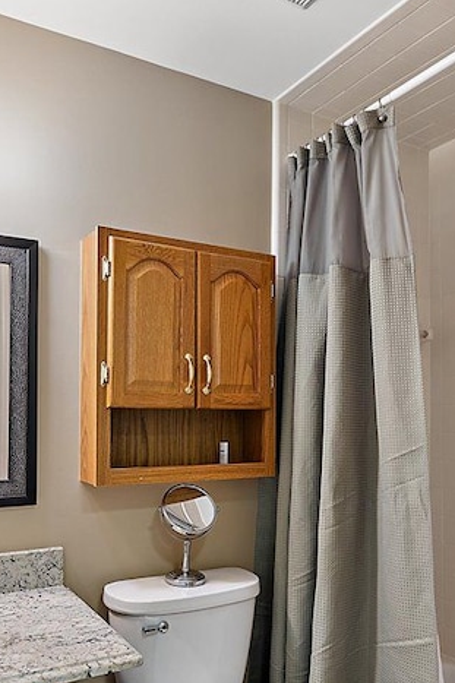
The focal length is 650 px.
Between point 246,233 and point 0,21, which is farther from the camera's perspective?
point 246,233

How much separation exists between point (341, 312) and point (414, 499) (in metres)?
0.57

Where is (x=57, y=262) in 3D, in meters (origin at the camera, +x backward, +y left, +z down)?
(-1.85, 0.48, -0.21)

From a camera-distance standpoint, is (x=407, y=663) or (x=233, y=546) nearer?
(x=407, y=663)

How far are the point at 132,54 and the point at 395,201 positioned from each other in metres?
0.90

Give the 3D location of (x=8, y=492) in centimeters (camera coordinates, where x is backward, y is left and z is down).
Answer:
(-169, 58, 40)

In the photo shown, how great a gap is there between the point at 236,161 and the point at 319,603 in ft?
4.65

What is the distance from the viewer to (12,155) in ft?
5.95

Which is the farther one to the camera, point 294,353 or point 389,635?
point 294,353

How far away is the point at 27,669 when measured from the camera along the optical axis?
1.17 metres

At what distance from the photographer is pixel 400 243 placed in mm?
1836

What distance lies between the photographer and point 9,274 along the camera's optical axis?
175 centimetres

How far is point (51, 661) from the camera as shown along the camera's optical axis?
3.97ft

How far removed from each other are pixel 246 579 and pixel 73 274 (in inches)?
40.1

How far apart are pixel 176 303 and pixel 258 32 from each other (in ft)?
2.57

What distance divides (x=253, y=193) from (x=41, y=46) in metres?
0.78

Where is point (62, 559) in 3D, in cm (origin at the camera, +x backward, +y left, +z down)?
(-174, 46, 60)

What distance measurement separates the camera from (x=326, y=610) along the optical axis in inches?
70.9

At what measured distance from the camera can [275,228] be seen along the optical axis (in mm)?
2275

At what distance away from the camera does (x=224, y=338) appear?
195cm

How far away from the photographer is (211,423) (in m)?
2.09
